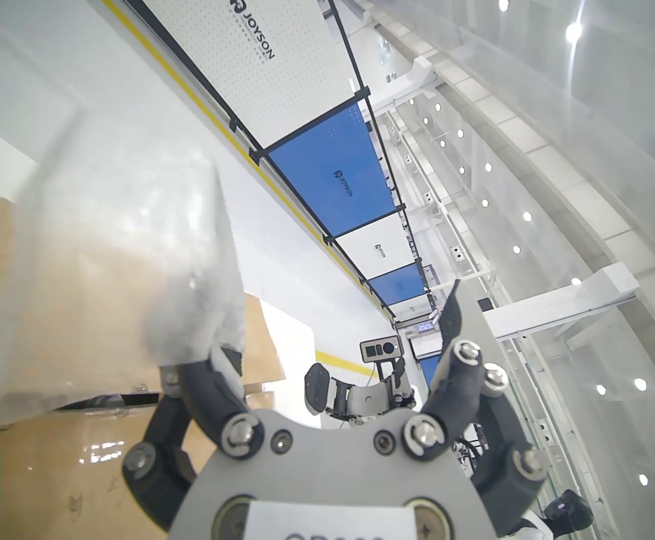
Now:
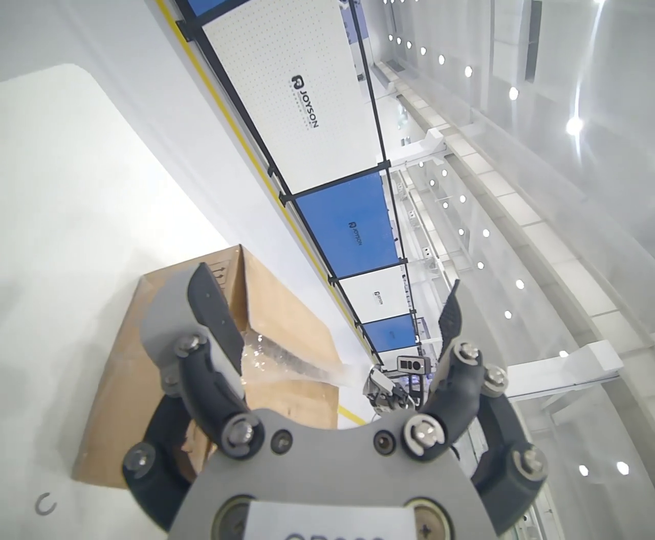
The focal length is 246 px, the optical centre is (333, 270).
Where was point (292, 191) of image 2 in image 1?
[263, 145]
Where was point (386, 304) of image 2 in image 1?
[389, 256]
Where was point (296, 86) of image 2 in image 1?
[236, 9]
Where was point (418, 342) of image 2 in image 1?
[428, 290]
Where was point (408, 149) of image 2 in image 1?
[394, 85]
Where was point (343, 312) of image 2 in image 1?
[346, 271]
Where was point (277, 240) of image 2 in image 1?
[255, 203]
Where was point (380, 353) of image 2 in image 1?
[391, 305]
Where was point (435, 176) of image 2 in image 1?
[428, 112]
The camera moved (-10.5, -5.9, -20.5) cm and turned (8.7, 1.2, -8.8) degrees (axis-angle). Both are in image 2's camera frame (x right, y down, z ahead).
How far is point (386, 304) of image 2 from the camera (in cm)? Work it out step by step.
In image 1: (389, 256)
Lens distortion: small
Without the rotation = (389, 256) rotated by (-8.7, -1.2, 8.8) degrees = (383, 302)
Disparity in x = 383 - 386 = -3 px, too small to triangulate
Depth by eye ≈ 420.8 cm
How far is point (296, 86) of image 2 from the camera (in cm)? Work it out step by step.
In image 1: (236, 9)
Lens distortion: too large to triangulate
Depth by eye ≈ 185.5 cm
